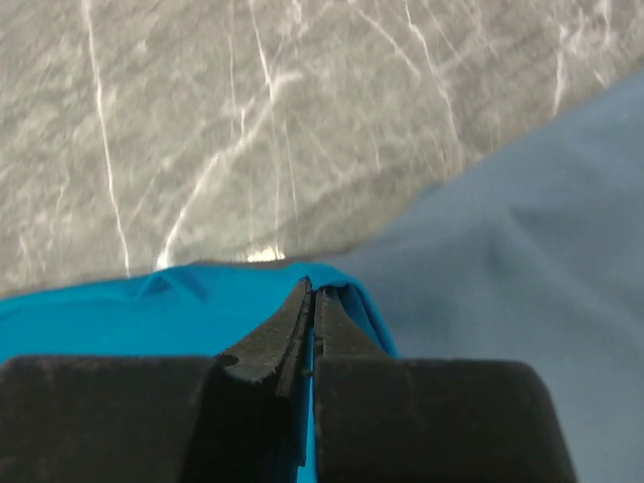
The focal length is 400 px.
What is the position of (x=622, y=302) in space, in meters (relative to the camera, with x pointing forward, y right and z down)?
(0.201, 0.150, 0.032)

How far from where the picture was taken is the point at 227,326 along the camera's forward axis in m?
0.25

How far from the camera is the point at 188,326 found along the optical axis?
9.90 inches

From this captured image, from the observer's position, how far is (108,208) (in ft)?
0.87

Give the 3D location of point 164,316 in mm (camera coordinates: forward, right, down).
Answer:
(255, -107, 50)

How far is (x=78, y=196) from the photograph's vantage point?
0.27 m

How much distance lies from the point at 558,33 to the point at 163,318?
0.30 m

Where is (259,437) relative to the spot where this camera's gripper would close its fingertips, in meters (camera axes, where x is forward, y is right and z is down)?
(-0.094, -0.005, 0.009)

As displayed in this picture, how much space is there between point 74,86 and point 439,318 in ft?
0.92

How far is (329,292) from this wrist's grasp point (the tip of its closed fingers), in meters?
0.02

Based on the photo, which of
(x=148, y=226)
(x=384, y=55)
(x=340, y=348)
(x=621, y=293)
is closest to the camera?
(x=340, y=348)

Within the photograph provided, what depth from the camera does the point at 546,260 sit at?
0.669ft

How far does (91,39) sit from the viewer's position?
26.5 cm

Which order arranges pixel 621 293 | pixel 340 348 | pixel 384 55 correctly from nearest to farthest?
pixel 340 348
pixel 621 293
pixel 384 55

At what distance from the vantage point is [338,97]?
0.24 meters

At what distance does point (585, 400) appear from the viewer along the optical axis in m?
0.20

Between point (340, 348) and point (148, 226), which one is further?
point (148, 226)

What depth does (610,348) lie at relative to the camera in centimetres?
20.2

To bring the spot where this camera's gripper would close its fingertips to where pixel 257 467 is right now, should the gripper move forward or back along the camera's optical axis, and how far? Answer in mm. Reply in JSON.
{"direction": "back", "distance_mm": 94}

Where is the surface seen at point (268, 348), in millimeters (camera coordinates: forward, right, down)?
(82, -13, 23)

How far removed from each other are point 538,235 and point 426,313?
7.1 cm

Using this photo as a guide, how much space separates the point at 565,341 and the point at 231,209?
205 mm

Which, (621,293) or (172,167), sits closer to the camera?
(621,293)

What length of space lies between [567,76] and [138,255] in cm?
28.8

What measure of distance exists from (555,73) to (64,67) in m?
0.32

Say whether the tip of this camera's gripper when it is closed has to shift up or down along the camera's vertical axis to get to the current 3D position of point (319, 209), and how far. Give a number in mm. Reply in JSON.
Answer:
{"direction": "up", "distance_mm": 37}
